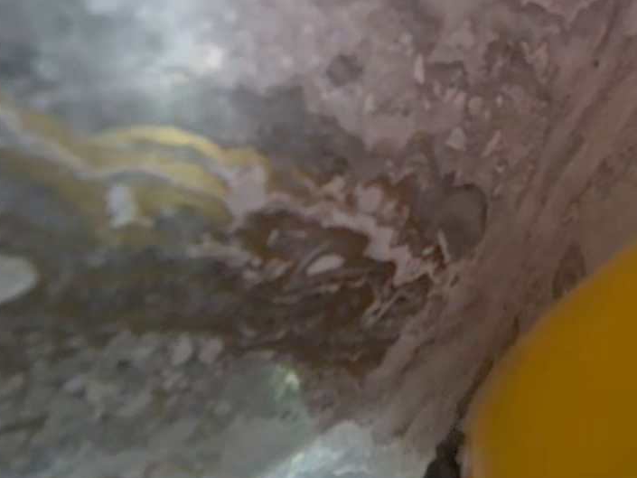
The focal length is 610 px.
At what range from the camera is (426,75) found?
2.98 inches

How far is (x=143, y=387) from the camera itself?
3.16 inches

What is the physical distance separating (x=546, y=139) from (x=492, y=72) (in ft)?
0.072

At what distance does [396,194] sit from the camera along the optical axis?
85mm

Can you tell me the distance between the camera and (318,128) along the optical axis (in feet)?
0.236

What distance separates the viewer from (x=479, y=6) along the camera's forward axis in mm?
73

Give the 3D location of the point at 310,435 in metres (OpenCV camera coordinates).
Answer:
(0.000, 0.028, 0.105)

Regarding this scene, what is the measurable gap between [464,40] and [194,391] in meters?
0.053

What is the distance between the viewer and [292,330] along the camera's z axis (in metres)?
0.089

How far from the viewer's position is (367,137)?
7.6 cm

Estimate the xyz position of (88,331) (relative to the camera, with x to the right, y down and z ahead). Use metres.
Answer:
(-0.022, 0.008, 0.072)

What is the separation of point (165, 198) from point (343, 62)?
22mm

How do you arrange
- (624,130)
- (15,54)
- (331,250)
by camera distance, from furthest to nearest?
(624,130), (331,250), (15,54)

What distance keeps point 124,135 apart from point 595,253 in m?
0.107

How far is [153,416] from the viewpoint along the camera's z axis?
0.276 ft

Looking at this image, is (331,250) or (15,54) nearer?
(15,54)

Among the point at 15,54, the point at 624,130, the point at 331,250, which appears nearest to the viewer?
the point at 15,54

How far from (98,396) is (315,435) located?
1.53 inches

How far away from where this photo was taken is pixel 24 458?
7.7 centimetres

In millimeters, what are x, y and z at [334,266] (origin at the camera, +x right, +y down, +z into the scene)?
(3, 3, 86)

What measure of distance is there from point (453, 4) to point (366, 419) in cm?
6.9

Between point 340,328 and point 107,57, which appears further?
point 340,328
